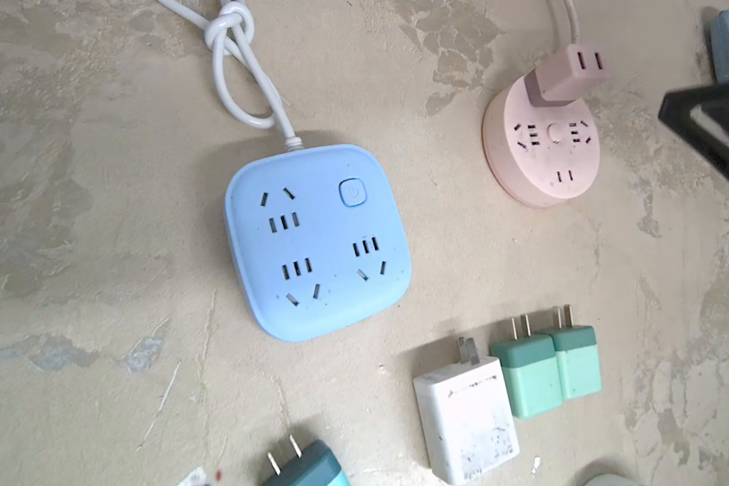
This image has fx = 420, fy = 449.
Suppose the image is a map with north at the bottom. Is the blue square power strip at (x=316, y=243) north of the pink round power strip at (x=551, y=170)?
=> Yes
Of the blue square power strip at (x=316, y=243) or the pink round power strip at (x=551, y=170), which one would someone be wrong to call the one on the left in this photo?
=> The pink round power strip
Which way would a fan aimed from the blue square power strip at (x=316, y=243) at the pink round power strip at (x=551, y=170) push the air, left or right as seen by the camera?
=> Right
